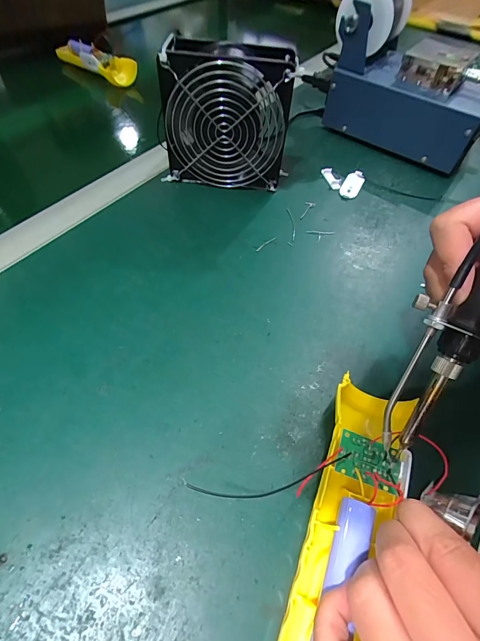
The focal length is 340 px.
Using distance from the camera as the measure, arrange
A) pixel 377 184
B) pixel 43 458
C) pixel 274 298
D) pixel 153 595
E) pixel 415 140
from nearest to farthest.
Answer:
1. pixel 153 595
2. pixel 43 458
3. pixel 274 298
4. pixel 377 184
5. pixel 415 140

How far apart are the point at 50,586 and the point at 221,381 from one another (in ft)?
0.483

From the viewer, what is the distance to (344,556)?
0.552 ft

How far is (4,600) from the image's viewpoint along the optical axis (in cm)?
17.3

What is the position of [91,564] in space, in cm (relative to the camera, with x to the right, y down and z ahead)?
(-8.1, 13.4, 18.4)

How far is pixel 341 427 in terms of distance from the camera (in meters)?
0.209

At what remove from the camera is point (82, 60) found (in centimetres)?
51.0

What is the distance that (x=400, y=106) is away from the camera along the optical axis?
39.3 cm

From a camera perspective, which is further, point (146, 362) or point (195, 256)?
point (195, 256)

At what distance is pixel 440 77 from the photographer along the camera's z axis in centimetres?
37.2

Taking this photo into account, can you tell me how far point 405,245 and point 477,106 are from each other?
6.92 inches

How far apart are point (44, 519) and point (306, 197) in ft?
1.179

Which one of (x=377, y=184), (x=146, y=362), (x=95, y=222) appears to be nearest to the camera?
(x=146, y=362)

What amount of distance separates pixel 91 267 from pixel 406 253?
0.978ft

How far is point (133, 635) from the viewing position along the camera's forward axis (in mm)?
169

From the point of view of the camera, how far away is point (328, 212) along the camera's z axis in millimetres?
360

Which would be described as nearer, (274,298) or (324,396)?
(324,396)

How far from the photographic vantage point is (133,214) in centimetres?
34.9

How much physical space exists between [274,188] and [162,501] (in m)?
0.320

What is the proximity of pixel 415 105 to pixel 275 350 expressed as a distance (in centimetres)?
33.6

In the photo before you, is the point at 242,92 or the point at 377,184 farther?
the point at 377,184

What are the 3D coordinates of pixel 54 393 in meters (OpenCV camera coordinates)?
(-0.131, 0.051, 0.237)

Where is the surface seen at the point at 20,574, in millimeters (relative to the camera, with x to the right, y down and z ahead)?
(-118, 136, 180)
